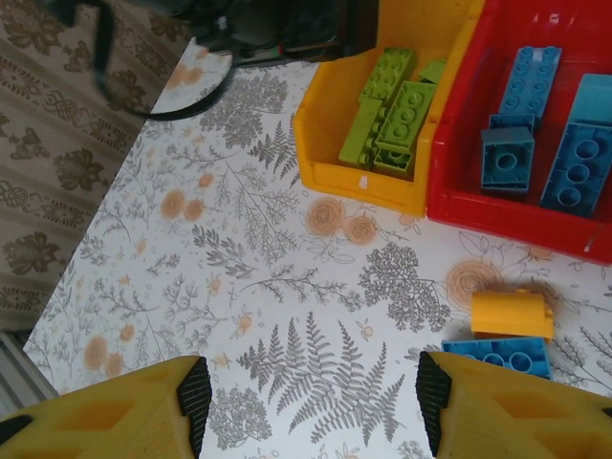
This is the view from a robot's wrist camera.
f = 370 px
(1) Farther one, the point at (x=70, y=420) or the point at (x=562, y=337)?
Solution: point at (x=562, y=337)
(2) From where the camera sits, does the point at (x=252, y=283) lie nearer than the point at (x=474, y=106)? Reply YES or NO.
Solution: NO
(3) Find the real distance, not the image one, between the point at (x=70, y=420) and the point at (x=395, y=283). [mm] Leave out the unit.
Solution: 276
